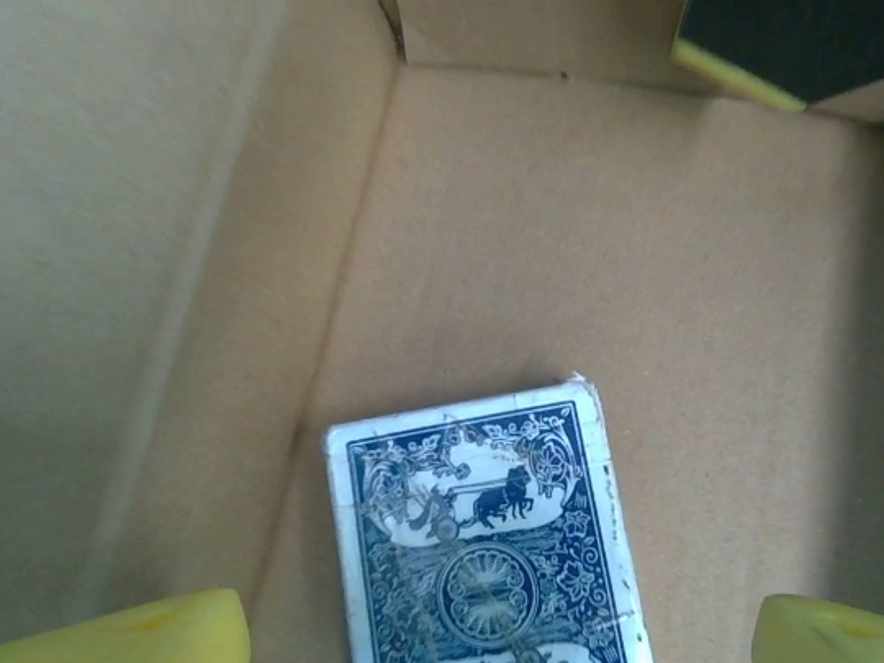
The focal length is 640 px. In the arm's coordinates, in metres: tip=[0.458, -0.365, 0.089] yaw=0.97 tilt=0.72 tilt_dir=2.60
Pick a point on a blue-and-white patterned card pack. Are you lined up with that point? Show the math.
Blue-and-white patterned card pack: pixel (501, 655)
Spot straight below the gripper: (511, 601)
Gap right in the image ≈ -0.002 m
Gap up in the image ≈ -0.011 m
Image right, in the arm's axes = (cos(yaw), sin(yaw)) = (cos(0.97), sin(0.97)) = (0.565, 0.825)
Image up, in the arm's axes = (-sin(yaw), cos(yaw)) = (-0.825, 0.565)
Move = gap right × image right + gap up × image up = -0.002 × (0.565, 0.825) + (-0.011) × (-0.825, 0.565) = (0.008, -0.008) m
Goal = tip + move = (0.458, -0.365) + (0.008, -0.008) = (0.466, -0.373) m
Distance to move = √(0.008² + (-0.008)²) = 0.011 m
Lined up (within 0.02 m)? 0.011 < 0.02, so yes
